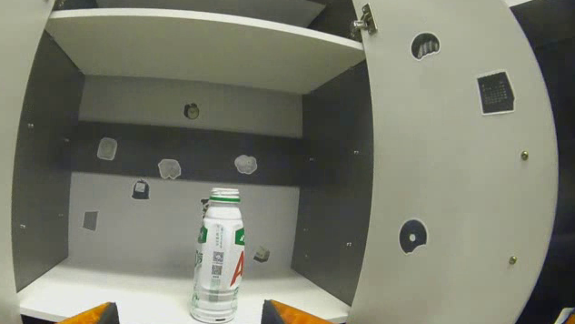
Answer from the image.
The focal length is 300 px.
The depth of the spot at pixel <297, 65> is 0.499 m.
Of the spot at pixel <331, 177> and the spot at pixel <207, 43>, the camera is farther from the spot at pixel <331, 177>.
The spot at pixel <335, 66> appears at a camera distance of 0.495 m.
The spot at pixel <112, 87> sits 0.505 m from the camera.
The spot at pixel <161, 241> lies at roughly 0.524 m from the camera.
